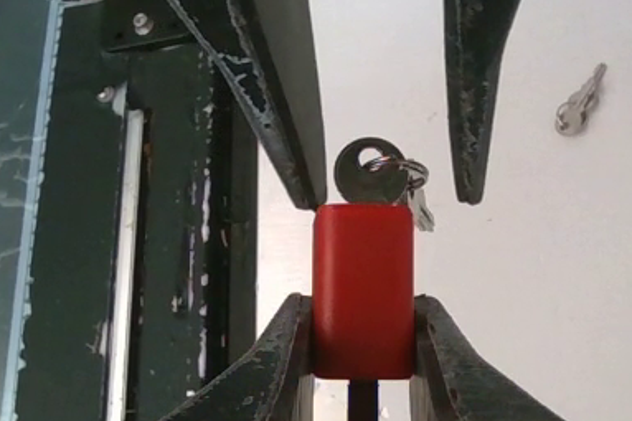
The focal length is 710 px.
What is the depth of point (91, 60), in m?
0.483
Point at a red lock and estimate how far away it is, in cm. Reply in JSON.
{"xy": [365, 317], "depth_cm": 12.1}
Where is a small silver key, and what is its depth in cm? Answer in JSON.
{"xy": [575, 111], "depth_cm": 39.3}
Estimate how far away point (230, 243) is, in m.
0.425
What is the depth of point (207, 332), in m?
0.405
